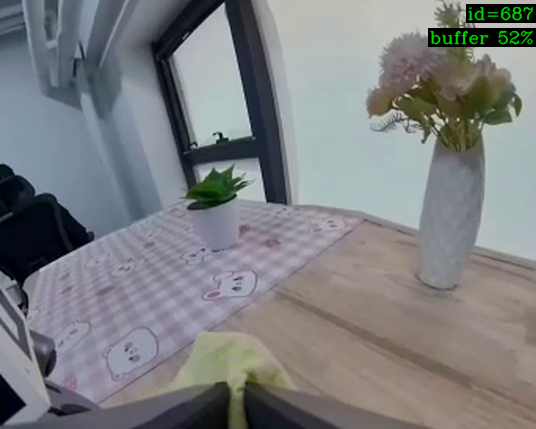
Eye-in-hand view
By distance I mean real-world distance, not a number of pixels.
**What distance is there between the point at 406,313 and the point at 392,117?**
approx. 247 millimetres

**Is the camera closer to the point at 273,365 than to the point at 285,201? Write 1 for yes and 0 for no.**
1

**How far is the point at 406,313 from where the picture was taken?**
approx. 251 millimetres

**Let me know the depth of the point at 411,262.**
approx. 347 millimetres

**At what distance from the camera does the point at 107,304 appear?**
approx. 352 millimetres

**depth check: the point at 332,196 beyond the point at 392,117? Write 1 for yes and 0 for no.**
1

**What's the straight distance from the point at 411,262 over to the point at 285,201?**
approx. 914 millimetres

